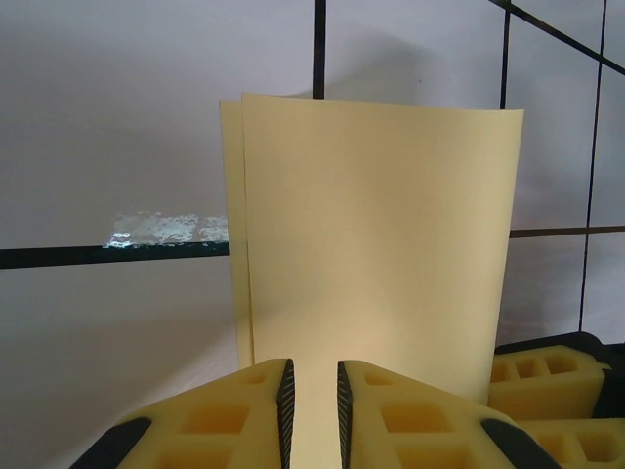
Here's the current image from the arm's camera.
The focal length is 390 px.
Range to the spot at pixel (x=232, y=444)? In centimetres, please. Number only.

6.0

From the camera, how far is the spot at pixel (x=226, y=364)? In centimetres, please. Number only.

10.5

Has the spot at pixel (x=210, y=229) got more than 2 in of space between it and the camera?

Yes

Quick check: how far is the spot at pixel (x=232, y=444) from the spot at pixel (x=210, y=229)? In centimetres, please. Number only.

5.5

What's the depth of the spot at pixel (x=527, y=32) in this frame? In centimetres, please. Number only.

17.7

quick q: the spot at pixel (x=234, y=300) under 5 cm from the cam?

No

